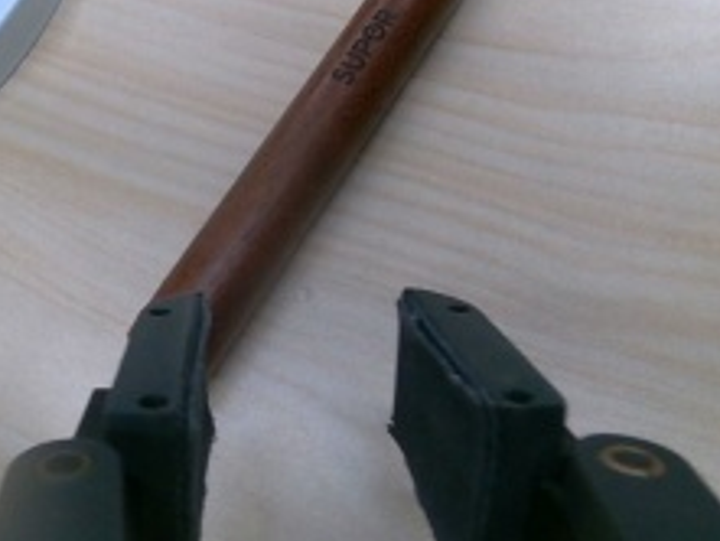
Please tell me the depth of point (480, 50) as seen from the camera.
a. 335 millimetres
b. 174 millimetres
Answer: b
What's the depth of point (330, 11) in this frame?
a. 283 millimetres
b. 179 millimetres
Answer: b
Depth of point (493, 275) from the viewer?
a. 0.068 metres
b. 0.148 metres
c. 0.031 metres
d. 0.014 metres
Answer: b
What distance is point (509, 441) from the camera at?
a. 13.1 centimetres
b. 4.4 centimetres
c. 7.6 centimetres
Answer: c
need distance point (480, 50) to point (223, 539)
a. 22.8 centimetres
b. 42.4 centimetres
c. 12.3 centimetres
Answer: c
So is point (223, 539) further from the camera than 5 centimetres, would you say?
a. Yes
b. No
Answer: a
